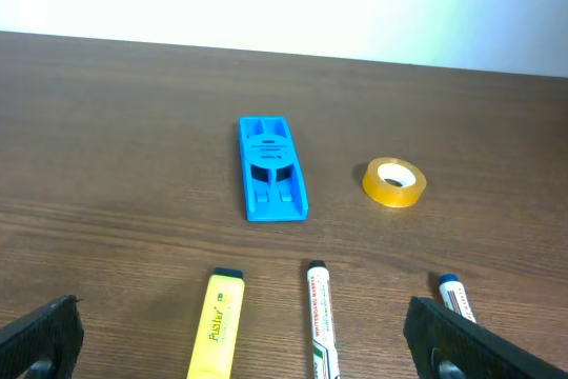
the black cap at 317,264 left or right of hand: Right.
the blue cap at 449,279 left or right of hand: Right.
the yellow highlighter left or right of hand: Left.
the blue cap at 449,279 depth along approach from fingertips: 13.4 centimetres.
